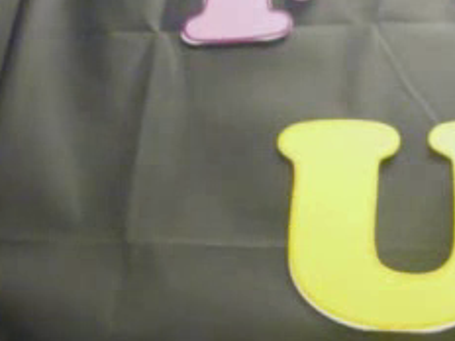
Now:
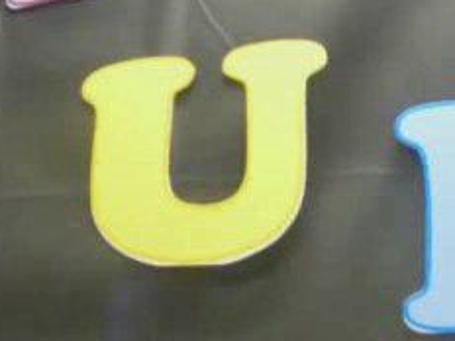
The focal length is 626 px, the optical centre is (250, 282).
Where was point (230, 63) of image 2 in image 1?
[436, 138]
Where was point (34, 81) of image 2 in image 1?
[215, 124]
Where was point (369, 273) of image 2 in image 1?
out of view
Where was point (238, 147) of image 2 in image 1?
[445, 222]
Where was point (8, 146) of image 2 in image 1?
[191, 188]
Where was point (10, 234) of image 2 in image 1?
[193, 279]
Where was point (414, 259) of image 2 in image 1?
out of view
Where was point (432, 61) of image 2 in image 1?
out of view
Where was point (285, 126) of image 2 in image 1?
out of view
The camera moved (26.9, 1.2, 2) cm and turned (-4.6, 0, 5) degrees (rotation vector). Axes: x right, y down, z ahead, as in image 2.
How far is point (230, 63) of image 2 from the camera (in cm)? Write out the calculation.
Same point in image 1: (436, 138)
Lens distortion: too large to triangulate
Depth by eye ≈ 82.3 cm
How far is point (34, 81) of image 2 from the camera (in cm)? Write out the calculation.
Same point in image 1: (215, 124)
Lens distortion: too large to triangulate
Depth by eye ≈ 91.3 cm
